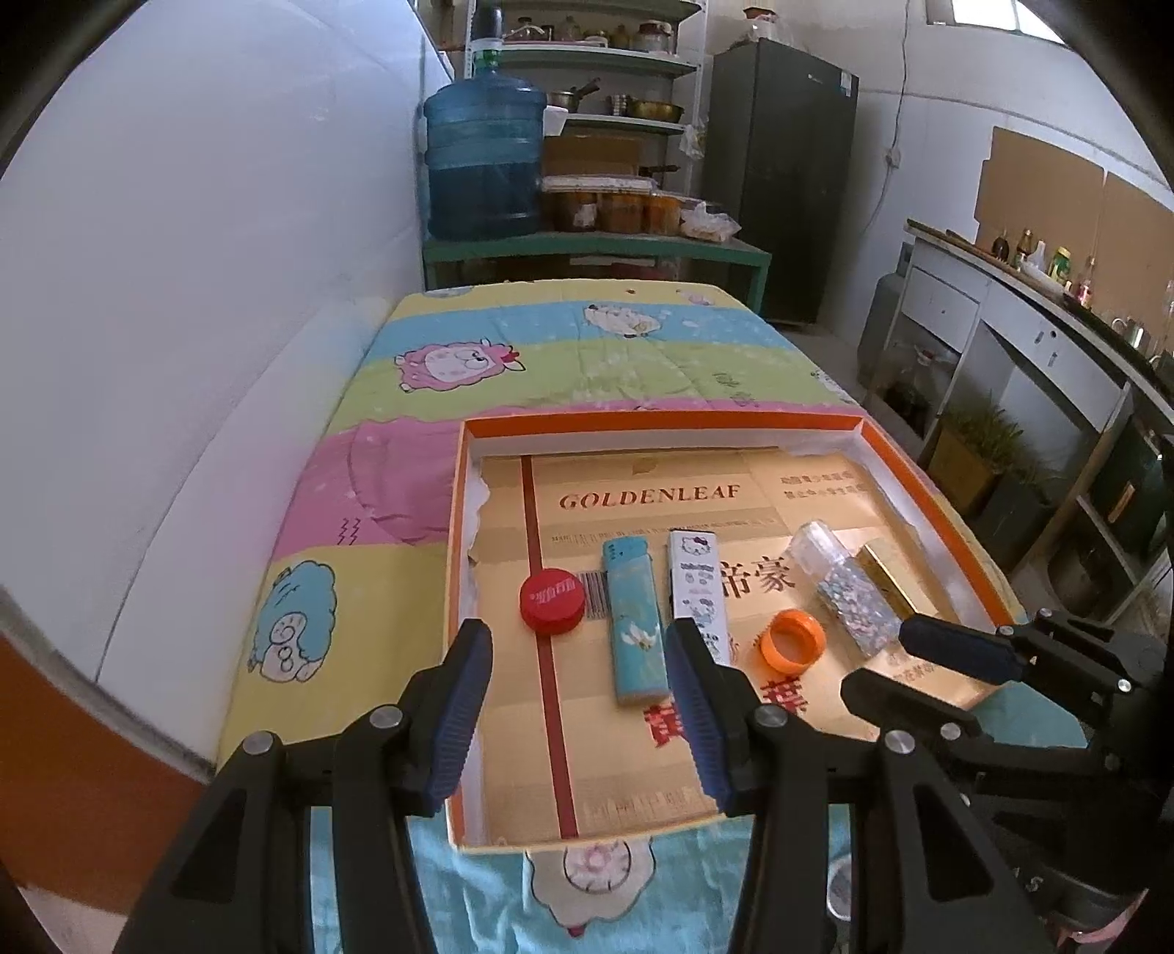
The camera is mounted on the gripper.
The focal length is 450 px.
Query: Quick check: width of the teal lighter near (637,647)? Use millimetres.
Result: 21 millimetres
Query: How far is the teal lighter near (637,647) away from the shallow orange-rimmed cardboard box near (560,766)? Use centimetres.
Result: 5.9 centimetres
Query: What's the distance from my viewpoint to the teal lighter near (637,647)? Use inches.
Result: 7.1 inches
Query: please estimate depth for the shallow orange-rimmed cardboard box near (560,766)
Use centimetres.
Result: 15.6 centimetres
